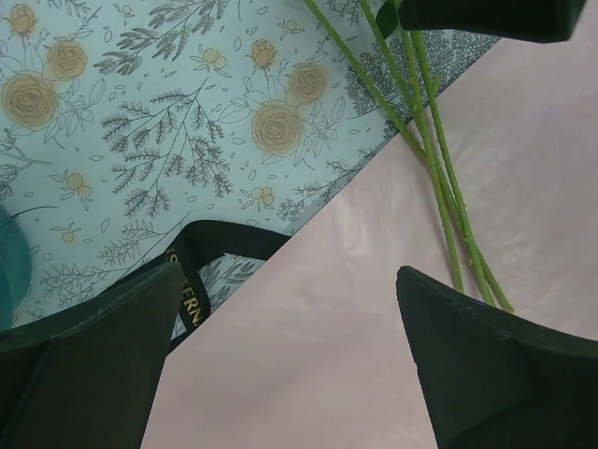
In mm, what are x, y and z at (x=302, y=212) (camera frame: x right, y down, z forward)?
(8, -12, 288)

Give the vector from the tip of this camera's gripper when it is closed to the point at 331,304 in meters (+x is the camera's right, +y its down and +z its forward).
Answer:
(0.032, 0.042, 0.139)

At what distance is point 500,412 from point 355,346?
0.229 meters

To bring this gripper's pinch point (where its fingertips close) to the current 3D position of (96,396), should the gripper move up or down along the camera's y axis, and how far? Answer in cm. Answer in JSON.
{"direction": "down", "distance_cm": 2.2}

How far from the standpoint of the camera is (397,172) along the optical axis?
281 millimetres

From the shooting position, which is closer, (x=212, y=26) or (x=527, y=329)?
(x=527, y=329)

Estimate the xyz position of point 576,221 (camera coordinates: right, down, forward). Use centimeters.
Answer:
(23.6, -0.6, 30.0)

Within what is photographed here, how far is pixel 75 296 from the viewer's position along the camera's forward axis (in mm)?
282

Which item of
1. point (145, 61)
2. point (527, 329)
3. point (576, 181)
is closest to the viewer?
point (527, 329)

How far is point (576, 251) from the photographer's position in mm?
304

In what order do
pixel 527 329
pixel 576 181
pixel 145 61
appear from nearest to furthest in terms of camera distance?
pixel 527 329 < pixel 145 61 < pixel 576 181

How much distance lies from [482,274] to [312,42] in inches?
8.80

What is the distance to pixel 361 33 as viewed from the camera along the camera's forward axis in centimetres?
27.5

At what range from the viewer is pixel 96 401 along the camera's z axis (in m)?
0.085

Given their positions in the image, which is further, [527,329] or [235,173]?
[235,173]

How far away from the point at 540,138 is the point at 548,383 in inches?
11.46

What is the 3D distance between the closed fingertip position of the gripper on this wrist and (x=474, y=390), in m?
0.080

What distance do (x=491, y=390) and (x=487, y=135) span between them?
25.7 cm

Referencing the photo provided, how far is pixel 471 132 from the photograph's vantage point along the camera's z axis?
0.932 feet

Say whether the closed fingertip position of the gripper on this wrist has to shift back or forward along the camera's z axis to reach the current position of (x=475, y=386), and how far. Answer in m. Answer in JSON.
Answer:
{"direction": "back", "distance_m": 0.063}

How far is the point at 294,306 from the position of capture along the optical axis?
0.932 feet

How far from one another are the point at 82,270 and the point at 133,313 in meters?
0.211

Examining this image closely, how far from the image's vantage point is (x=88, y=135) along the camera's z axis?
270 millimetres

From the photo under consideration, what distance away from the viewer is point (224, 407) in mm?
298

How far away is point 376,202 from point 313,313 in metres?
0.099

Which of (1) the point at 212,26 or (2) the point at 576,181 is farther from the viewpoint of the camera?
(2) the point at 576,181

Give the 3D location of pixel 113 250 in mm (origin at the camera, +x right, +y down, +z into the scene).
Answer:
(-137, 17, 280)
